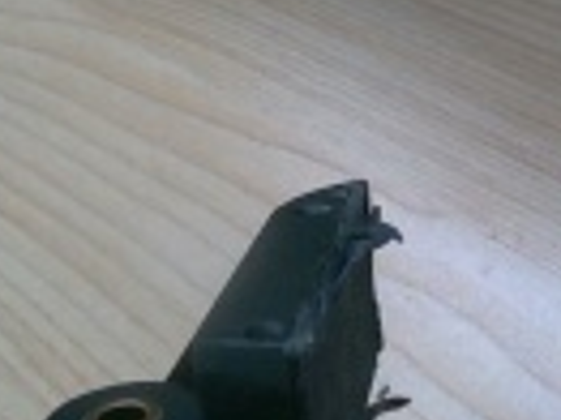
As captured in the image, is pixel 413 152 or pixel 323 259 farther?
pixel 413 152

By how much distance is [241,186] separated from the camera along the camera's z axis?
22.3 centimetres

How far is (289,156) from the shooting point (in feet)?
0.73

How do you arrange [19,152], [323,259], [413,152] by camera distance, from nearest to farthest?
1. [323,259]
2. [413,152]
3. [19,152]

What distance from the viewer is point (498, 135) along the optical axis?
7.86 inches

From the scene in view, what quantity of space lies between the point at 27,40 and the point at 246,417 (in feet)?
0.75

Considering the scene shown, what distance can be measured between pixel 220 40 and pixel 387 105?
0.182 ft

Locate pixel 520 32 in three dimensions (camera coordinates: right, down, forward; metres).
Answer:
(0.056, -0.042, 0.211)

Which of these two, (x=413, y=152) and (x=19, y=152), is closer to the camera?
(x=413, y=152)

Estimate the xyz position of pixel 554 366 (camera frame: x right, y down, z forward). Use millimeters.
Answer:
(51, 30, 169)

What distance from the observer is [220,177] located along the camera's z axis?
8.96 inches

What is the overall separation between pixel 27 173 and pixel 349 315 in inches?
7.16

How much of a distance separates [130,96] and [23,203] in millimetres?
37

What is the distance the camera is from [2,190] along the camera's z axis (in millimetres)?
256

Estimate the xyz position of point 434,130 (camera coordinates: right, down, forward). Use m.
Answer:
(0.035, -0.018, 0.208)

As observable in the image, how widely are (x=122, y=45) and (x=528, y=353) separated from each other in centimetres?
14.6

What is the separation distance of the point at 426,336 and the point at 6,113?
14.1 cm

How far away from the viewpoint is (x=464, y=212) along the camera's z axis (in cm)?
19.4

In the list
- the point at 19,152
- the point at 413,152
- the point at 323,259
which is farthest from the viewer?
the point at 19,152

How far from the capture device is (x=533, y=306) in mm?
177

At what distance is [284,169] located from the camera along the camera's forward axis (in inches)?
8.67

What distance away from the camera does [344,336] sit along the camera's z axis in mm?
85

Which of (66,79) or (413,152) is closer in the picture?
(413,152)
